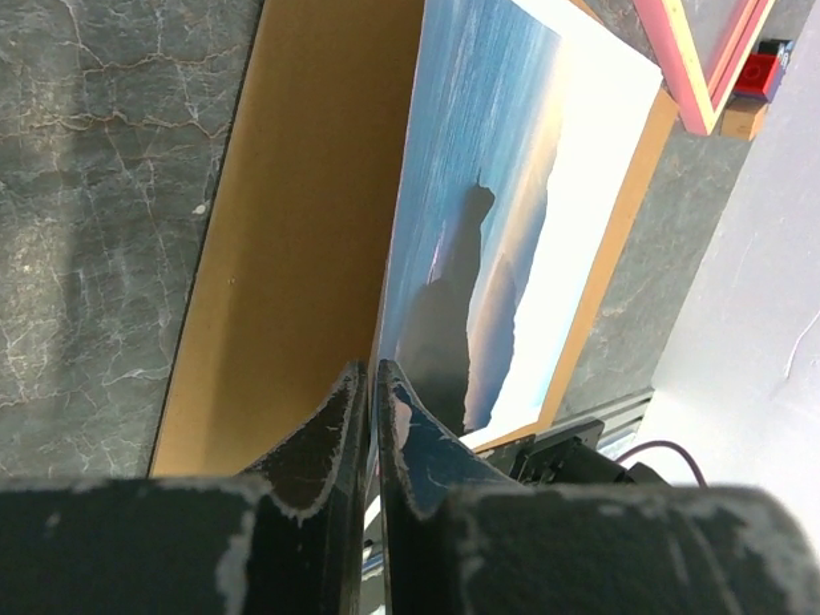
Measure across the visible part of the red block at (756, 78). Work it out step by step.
True size: about 3.8 cm
Endpoints: (752, 96), (763, 55)
Size in pixels = sqrt((763 - 752)^2 + (96 - 55)^2) = 42 px
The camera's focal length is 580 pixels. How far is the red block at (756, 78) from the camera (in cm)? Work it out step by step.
Depth = focal length * true size / size in pixels = 580 * 3.8 / 42 = 52.5 cm
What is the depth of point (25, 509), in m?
0.033
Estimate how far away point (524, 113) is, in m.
0.320
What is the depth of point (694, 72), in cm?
43.0
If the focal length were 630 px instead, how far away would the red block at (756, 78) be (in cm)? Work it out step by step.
Depth = focal length * true size / size in pixels = 630 * 3.8 / 42 = 57.0 cm
